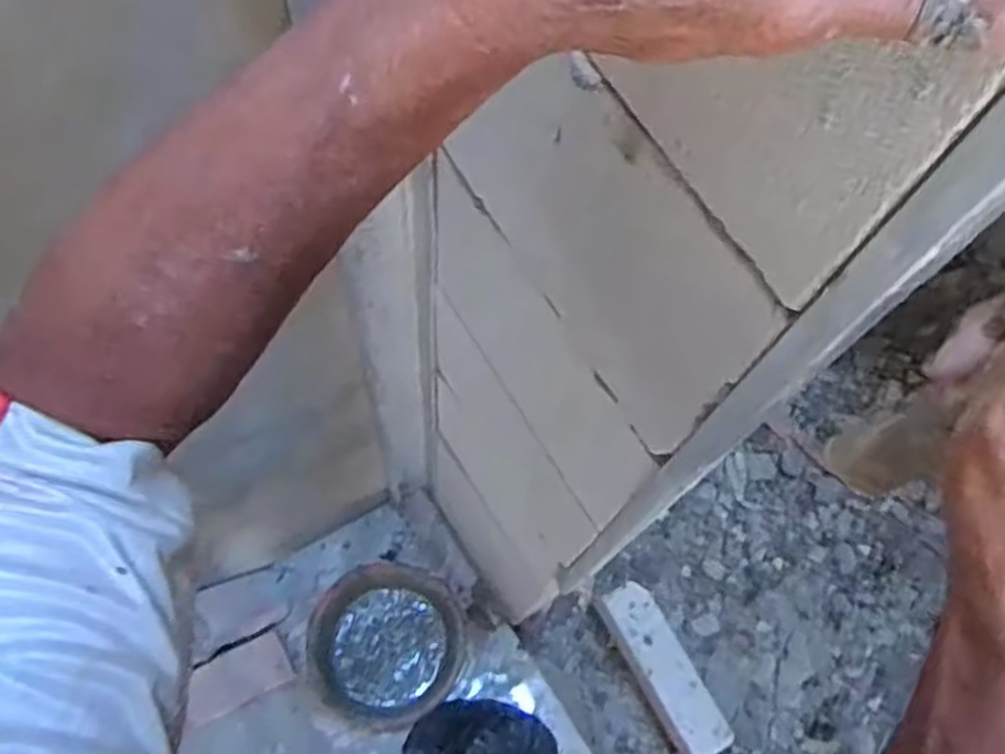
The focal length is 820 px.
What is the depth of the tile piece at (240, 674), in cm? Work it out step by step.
Edges: (188, 703), (286, 652)
Real size ≈ 18.1 cm
Size in pixels = √((286 - 188)² + (703 - 652)²) = 110 px
Depth = focal length × real size / size in pixels = 820 × 18.1 / 110 = 134.9 cm
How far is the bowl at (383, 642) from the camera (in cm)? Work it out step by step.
Edges: (383, 561), (383, 732)
Real size ≈ 27.5 cm
Size in pixels = 732 - 561 = 171 px
Depth = focal length × real size / size in pixels = 820 × 27.5 / 171 = 131.9 cm
